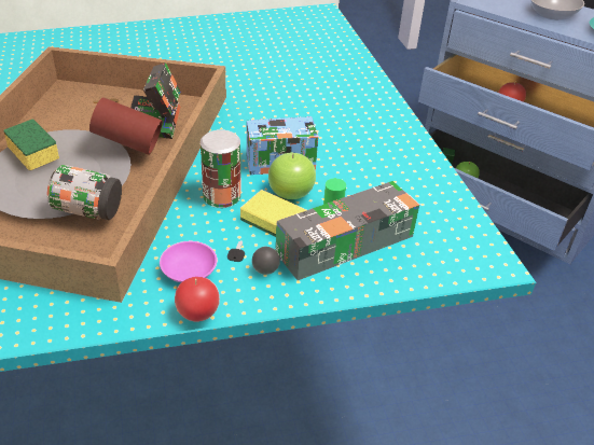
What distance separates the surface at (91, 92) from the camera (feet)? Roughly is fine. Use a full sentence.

The surface at (91, 92) appears at a camera distance of 5 ft.

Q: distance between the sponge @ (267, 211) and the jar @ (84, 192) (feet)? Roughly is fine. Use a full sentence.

The vector from the sponge @ (267, 211) to the jar @ (84, 192) has a length of 1 ft.

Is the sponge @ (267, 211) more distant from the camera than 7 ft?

No

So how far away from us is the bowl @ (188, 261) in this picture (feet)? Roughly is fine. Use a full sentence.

From the lens, the bowl @ (188, 261) is about 3 ft away.

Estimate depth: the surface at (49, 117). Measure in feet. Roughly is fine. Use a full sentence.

Relative to the camera, the surface at (49, 117) sits at a depth of 4 ft.

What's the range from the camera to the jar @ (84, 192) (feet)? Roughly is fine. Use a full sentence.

In camera coordinates, the jar @ (84, 192) has a depth of 3 ft.

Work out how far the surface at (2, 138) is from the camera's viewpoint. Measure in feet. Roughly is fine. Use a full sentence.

In this image, the depth of the surface at (2, 138) is roughly 4 ft.

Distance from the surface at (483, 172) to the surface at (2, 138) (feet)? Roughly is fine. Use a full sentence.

Measured point to point, the surface at (2, 138) and the surface at (483, 172) are 5 ft apart.

